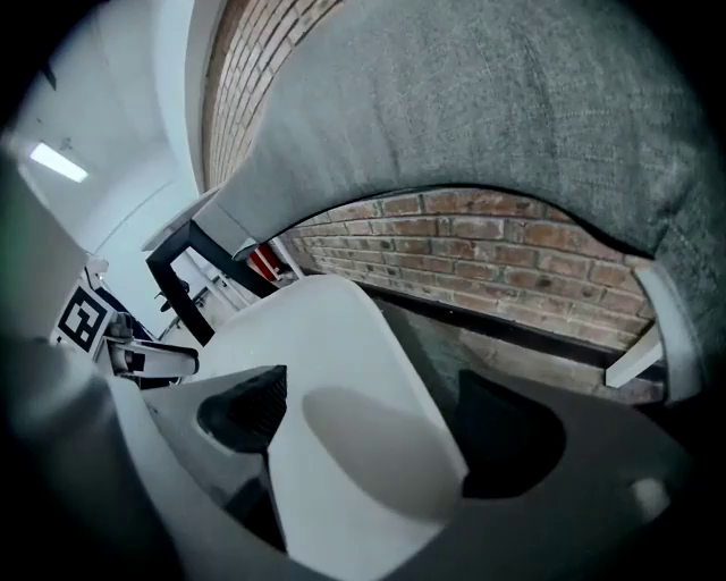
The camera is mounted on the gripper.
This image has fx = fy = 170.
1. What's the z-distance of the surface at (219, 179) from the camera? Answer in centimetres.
Close to 119.5 centimetres.
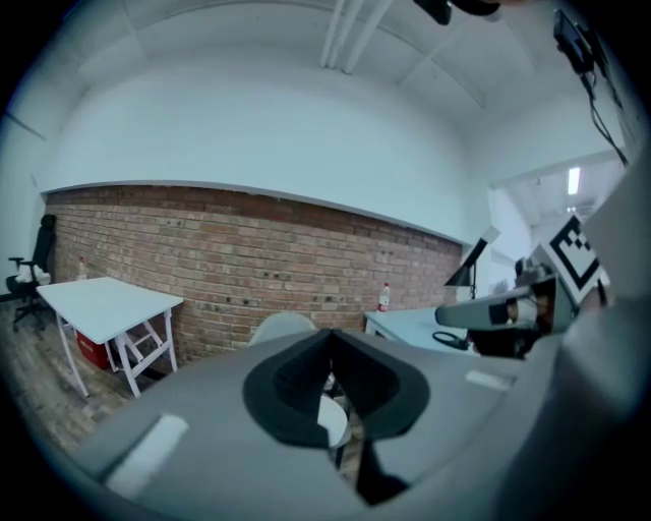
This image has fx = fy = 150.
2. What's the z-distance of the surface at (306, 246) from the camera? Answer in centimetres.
Close to 94.0 centimetres.
